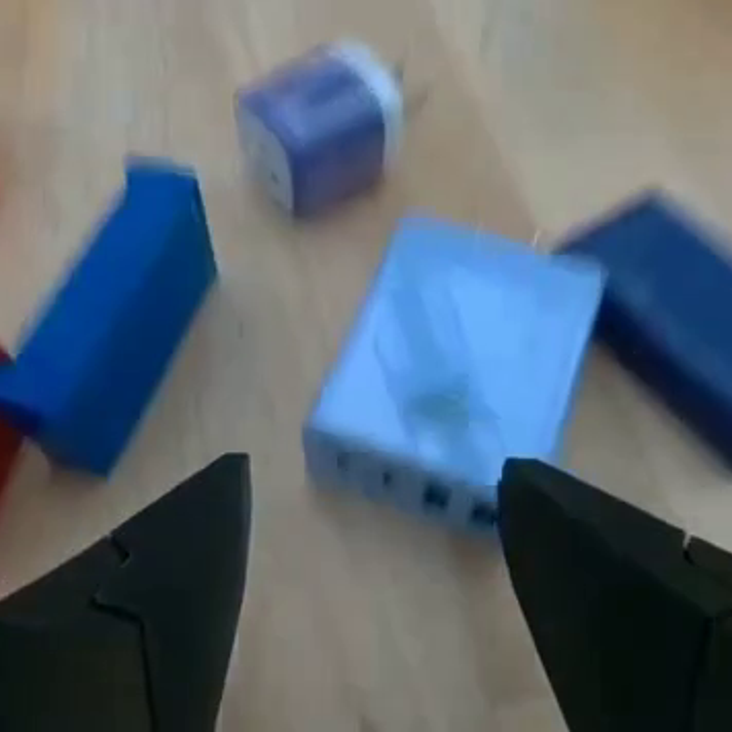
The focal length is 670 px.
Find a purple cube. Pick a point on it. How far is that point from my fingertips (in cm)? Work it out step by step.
Where the fingertips would meet: at (373, 479), depth ≈ 10.9 cm
Purple cube: at (323, 120), depth ≈ 15.9 cm
Ahead = object depth - fingertip depth = 15.9 - 10.9 = 5.0 cm
Right of the fingertips ≈ -0.7 cm
Down from the fingertips ≈ -7.7 cm
Total distance = √(ahead² + right² + down²) = √(5.0² + (-0.7)² + (-7.7)²) = 9.2 cm
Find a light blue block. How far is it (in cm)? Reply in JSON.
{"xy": [459, 373], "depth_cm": 12.5}
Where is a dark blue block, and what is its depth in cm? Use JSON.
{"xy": [716, 323], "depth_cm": 14.0}
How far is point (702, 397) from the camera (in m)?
0.14
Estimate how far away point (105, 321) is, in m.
0.12
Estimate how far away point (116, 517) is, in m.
0.14
